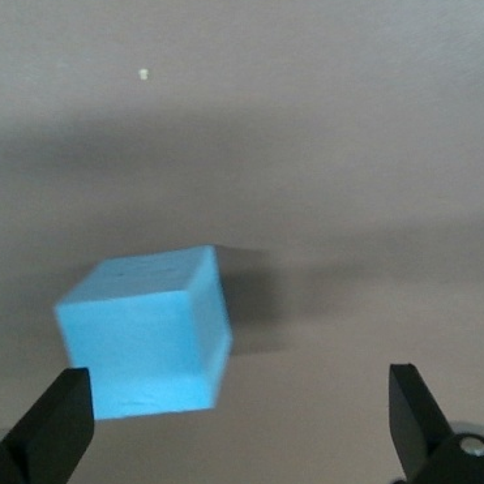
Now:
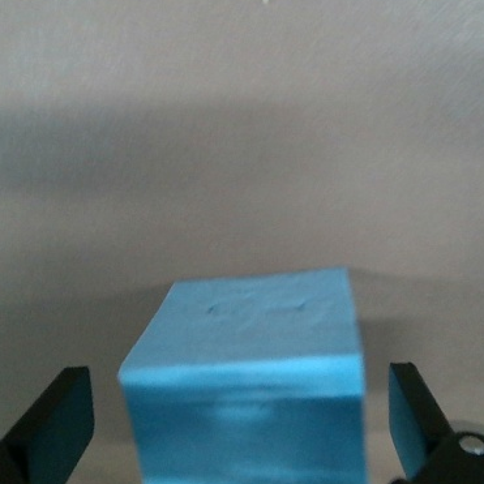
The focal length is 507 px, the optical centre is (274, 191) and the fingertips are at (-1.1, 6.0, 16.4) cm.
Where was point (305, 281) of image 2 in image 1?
[182, 254]
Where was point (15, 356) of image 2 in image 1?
[3, 315]
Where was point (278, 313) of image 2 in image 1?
[158, 272]
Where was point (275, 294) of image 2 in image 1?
[161, 262]
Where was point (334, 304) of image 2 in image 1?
[191, 265]
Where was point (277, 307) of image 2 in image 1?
[158, 269]
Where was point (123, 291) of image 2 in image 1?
[72, 266]
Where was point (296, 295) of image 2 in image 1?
[173, 262]
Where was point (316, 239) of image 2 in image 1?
[191, 227]
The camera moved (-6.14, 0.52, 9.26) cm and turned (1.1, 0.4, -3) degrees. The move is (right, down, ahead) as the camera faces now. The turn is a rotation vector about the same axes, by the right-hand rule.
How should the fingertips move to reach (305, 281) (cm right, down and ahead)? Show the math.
Same point in image 1: (182, 254)
Lens distortion: small
With the camera's turn undone = (182, 254) rotated by (-1.1, -0.4, 3) degrees = (175, 259)
Disparity in x = 175 - 305 = -130 px
Pixels from centre = 175 - 274 = -99 px
Depth = (focal length * move right - pixels from centre * move ahead) / disparity = (507 * (-6.14) - (-99) * 9.26) / (-130) = (-3112.98 - (-916.74)) / (-130) = -2196.24 / (-130) = 16.9 cm
Right of the camera = (x - centre x) * depth / focal length = (305 - 274) * 16.9 / 507 = 1.0 cm
Down from the camera = (y - centre y) * depth / focal length = (281 - 191) * 16.9 / 507 = 3.0 cm
From the fingertips = (right, down, depth) - fingertips = (1.0, 3.0, 16.9) - (-1.1, 6.0, 16.4) = (2.1, -3.0, 0.5) cm
Between the fingers? no
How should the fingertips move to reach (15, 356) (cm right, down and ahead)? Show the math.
Same point in image 1: (3, 315)
Lens distortion: small
With the camera's turn undone = (3, 315) rotated by (-1.1, -0.4, 3) degrees = (-9, 311)
Disparity in y = 311 - 356 = -45 px
Pixels from centre = 311 - 191 = 120 px
Depth = (focal length * move down - pixels from centre * move ahead) / disparity = (507 * 0.52 - 120 * 9.26) / (-45) = (263.64 - 1111.2) / (-45) = -847.56 / (-45) = 18.8 cm
Right of the camera = (x - centre x) * depth / focal length = (15 - 274) * 18.8 / 507 = -9.6 cm
Down from the camera = (y - centre y) * depth / focal length = (356 - 191) * 18.8 / 507 = 6.1 cm
From the fingertips = (right, down, depth) - fingertips = (-9.6, 6.1, 18.8) - (-1.1, 6.0, 16.4) = (-8.5, 0.1, 2.4) cm
Between the fingers? no
